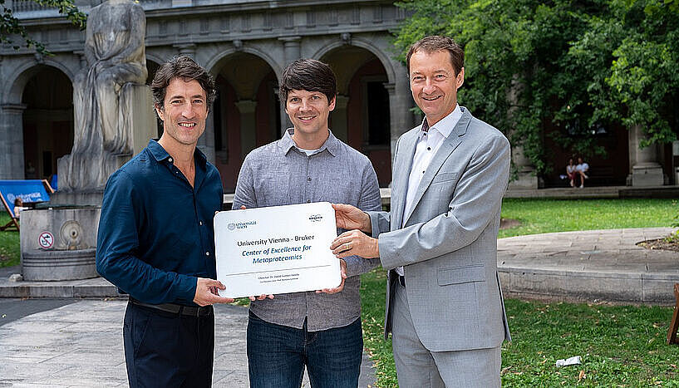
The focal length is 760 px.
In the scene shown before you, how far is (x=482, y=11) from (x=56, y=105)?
25323mm

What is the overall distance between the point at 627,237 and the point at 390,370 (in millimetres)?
7953

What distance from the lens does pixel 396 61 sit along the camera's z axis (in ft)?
91.1

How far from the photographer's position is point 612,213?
18703 millimetres

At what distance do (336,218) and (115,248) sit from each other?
869 mm

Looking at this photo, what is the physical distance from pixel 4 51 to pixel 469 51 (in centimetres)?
1957

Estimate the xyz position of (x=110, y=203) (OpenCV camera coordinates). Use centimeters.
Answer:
(-85, 4, 281)

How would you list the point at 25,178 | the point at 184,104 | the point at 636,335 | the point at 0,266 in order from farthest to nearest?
the point at 25,178 → the point at 0,266 → the point at 636,335 → the point at 184,104

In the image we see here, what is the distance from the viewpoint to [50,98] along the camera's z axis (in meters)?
38.1

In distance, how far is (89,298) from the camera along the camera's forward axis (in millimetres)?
9352

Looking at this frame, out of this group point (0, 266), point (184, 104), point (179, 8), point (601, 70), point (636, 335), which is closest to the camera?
point (184, 104)

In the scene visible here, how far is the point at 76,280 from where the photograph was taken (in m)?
9.88

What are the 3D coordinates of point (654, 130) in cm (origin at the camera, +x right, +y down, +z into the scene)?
(900, -181, 2170)

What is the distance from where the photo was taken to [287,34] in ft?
93.0

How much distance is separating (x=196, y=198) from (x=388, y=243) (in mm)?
774

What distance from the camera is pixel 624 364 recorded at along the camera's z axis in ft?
19.3

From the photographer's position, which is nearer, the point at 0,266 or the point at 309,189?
the point at 309,189

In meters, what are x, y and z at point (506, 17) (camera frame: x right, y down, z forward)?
(4.58, -4.85, 20.80)

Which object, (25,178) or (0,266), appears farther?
(25,178)

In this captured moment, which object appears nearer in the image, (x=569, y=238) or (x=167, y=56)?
(x=569, y=238)

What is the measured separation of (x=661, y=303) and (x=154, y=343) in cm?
663

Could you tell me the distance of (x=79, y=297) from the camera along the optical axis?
9.43 meters

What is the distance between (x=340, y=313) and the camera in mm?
3170
